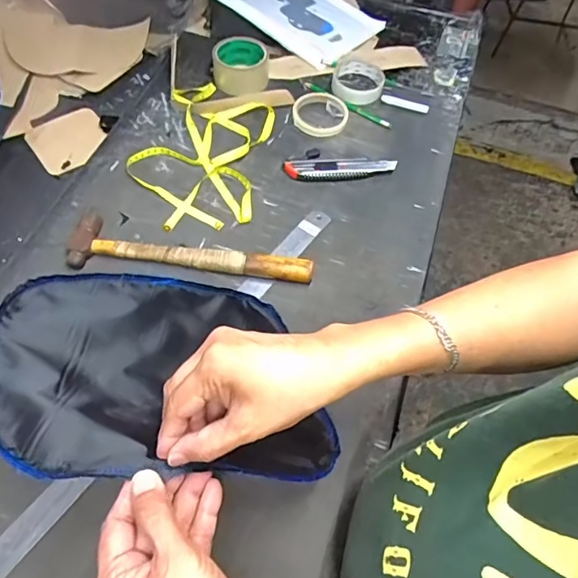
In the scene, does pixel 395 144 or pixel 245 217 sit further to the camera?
pixel 395 144

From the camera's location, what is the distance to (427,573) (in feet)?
0.934

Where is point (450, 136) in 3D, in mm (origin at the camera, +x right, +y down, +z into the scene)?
(263, -247, 769)

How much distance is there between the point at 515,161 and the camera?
2.054 meters

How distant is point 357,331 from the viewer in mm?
350

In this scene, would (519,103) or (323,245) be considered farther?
(519,103)

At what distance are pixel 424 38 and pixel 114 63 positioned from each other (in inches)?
23.64

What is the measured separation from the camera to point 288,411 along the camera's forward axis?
1.018ft

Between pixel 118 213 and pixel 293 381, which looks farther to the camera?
pixel 118 213

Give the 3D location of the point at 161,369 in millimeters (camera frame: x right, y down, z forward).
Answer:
(-115, 73, 428)

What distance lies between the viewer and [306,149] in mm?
734

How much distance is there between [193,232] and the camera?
639 mm

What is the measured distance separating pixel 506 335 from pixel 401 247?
313mm

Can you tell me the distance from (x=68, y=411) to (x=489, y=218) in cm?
183.7

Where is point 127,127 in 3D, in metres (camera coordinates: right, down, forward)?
(-0.256, -0.255, 0.748)

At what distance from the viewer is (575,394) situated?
0.239 meters

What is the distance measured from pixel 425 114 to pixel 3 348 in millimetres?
701

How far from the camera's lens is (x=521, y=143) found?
203.2 centimetres

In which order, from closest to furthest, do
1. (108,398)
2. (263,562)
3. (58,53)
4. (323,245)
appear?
1. (108,398)
2. (263,562)
3. (323,245)
4. (58,53)

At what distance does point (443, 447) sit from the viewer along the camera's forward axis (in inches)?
12.19

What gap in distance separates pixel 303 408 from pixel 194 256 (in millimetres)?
332

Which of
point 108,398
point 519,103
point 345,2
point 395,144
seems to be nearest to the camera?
point 108,398

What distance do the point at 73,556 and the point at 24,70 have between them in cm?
78.2
